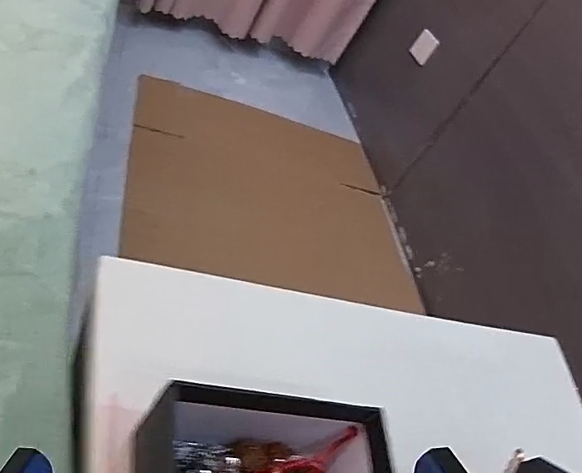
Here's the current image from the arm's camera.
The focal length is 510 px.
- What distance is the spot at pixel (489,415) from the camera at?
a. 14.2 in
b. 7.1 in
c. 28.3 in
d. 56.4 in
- a
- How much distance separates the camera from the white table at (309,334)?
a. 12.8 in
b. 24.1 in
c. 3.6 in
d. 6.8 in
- a
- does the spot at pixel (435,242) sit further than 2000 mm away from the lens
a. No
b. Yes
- a
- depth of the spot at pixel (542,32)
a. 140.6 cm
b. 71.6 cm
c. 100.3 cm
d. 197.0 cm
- c
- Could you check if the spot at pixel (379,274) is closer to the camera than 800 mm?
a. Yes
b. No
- b
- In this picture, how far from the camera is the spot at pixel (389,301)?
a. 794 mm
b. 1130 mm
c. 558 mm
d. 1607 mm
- b
